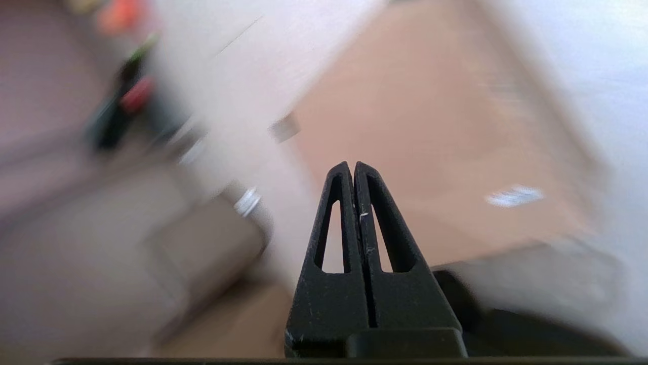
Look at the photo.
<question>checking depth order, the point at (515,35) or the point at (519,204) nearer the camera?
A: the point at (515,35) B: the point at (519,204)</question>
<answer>B</answer>
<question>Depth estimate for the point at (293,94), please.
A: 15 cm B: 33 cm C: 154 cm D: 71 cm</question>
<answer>D</answer>
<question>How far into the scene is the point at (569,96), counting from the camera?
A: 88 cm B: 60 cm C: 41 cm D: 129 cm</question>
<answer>C</answer>
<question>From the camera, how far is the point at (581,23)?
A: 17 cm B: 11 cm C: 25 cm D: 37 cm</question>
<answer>D</answer>
